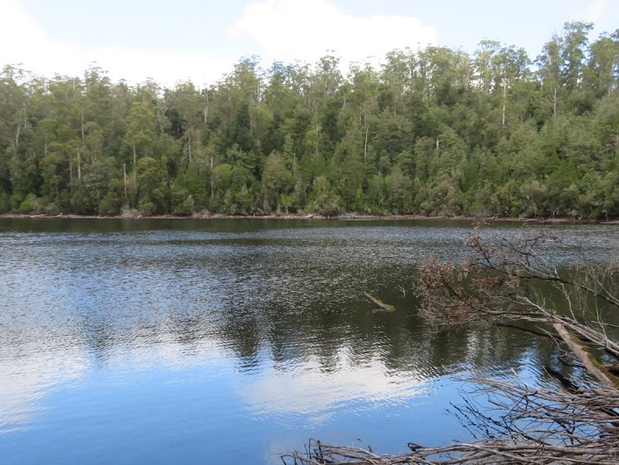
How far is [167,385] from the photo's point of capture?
514 inches

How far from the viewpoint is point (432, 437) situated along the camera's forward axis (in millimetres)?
9740

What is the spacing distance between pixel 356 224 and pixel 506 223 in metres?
19.6

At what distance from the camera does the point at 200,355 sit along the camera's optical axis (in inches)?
611

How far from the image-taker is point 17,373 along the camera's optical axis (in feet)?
45.9

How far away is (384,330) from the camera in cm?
1780

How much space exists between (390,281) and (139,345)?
13.7m

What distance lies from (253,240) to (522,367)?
124 ft

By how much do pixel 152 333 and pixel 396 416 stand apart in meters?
10.1

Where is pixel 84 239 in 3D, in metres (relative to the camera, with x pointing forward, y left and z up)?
(50.46, 20.87, -0.72)

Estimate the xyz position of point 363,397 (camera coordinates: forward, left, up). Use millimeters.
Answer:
(11885, -1212, -3725)

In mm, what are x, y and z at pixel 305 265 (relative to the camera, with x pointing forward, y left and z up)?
(32865, 195, -2081)

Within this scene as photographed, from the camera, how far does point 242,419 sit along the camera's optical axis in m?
10.9

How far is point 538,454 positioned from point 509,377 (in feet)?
23.6

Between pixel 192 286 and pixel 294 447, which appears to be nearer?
pixel 294 447

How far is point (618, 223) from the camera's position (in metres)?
64.6

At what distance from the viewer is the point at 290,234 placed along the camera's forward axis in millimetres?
56869

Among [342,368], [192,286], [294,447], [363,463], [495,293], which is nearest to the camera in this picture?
[363,463]

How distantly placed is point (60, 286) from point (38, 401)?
15.7 metres

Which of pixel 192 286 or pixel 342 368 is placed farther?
pixel 192 286

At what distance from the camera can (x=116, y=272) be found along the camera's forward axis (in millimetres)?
30902

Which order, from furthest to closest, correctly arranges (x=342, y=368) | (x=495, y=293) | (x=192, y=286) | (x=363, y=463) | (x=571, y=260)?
(x=571, y=260)
(x=192, y=286)
(x=495, y=293)
(x=342, y=368)
(x=363, y=463)

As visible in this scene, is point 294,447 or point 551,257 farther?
point 551,257
